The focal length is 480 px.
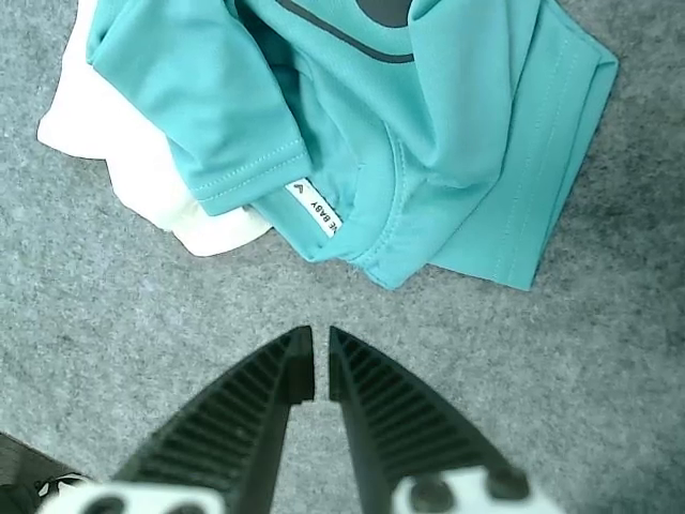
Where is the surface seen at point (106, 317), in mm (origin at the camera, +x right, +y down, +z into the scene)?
(-136, 34, 282)

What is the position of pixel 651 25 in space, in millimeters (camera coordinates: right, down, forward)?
(133, -101, 207)

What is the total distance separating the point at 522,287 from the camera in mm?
228

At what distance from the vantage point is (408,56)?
202mm

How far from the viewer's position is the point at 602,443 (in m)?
0.23

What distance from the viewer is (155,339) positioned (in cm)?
27.7

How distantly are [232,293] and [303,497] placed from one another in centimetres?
11.8

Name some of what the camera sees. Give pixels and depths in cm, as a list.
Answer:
- white shirt (75, 129): 25.4 cm

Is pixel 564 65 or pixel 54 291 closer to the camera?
pixel 564 65

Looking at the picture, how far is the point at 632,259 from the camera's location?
0.22 meters

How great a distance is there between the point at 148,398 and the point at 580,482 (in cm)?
23.2

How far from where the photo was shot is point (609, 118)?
0.710ft

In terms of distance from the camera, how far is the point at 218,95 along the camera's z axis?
20.3 centimetres

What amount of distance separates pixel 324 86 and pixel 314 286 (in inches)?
3.95

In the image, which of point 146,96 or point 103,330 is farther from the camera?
point 103,330

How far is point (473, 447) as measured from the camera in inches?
3.37

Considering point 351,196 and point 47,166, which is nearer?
point 351,196

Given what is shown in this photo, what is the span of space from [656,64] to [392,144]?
11.8 cm
